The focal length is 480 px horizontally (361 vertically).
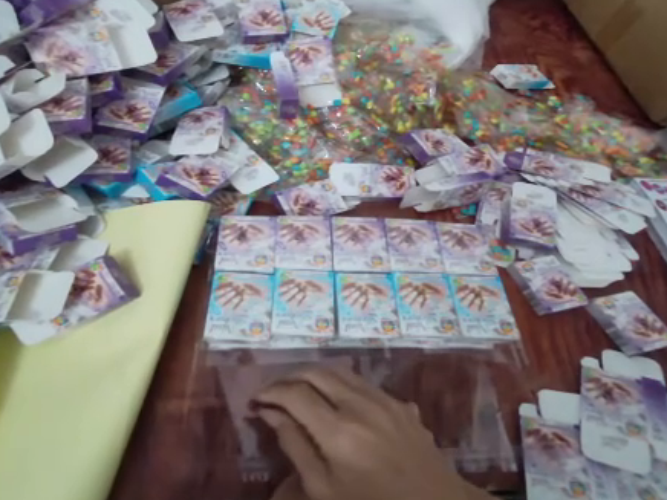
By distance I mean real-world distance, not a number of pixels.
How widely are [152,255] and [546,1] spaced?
83.2 centimetres

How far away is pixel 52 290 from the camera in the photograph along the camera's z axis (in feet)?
0.984

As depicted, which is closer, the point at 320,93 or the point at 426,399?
the point at 426,399

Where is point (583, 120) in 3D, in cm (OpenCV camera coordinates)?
(28.9, -20.0, 55.2)

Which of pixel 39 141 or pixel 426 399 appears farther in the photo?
pixel 426 399

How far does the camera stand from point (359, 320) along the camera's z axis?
333mm

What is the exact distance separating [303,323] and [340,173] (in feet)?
0.608

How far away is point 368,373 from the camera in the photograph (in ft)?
1.230

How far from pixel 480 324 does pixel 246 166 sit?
241mm

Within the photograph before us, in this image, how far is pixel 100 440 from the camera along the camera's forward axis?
28.7 centimetres

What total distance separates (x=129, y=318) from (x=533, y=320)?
1.025 ft

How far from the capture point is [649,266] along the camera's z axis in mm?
477

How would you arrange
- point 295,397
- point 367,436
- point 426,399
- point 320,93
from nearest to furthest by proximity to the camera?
point 367,436 → point 295,397 → point 426,399 → point 320,93

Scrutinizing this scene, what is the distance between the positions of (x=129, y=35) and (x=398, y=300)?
31.9 cm

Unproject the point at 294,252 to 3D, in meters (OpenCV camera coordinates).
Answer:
(-0.028, 0.002, 0.349)

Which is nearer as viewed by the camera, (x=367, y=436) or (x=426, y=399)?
(x=367, y=436)

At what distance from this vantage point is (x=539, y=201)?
0.452 m

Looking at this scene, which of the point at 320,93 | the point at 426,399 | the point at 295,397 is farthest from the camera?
the point at 320,93

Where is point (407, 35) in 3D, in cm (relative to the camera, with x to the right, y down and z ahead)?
(8.3, -31.3, 49.5)

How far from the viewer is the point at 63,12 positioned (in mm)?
291

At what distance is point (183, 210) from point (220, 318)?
0.349 ft

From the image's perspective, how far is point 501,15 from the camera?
683 millimetres

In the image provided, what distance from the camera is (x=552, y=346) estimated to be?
16.23 inches
